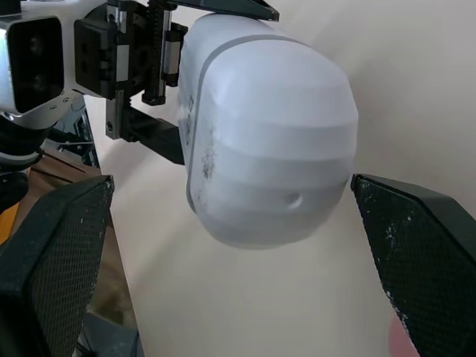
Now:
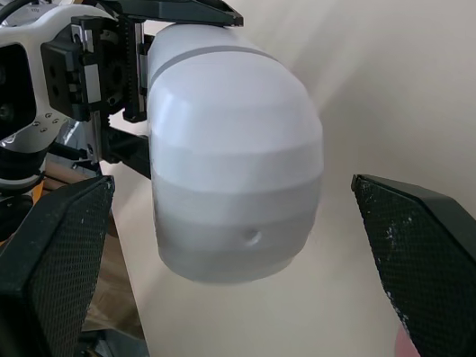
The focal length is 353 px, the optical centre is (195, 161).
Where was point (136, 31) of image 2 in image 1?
[164, 18]
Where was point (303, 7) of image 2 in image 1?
[315, 12]
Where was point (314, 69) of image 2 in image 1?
hidden
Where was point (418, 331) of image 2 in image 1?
on the gripper
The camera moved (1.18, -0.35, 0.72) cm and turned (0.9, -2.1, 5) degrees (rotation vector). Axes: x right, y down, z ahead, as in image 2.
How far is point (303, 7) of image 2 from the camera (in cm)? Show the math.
In image 1: (315, 12)
Lens distortion: small
Without the rotation = (315, 12) rotated by (-0.9, 2.1, -5) degrees = (315, 6)
Shift in x = 315 − 303 = 12 px
Pixels from centre = 315 − 195 = 120 px
Depth = (focal length × move right − pixels from centre × move ahead) ÷ shift = (353 × 1.18 − 120 × 0.72) ÷ 12 = (416.54 − 86.4) ÷ 12 = 330.14 ÷ 12 = 27.5 cm
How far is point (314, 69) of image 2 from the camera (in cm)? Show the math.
In image 1: hidden, so can't triangulate
Depth ≈ 24.3 cm
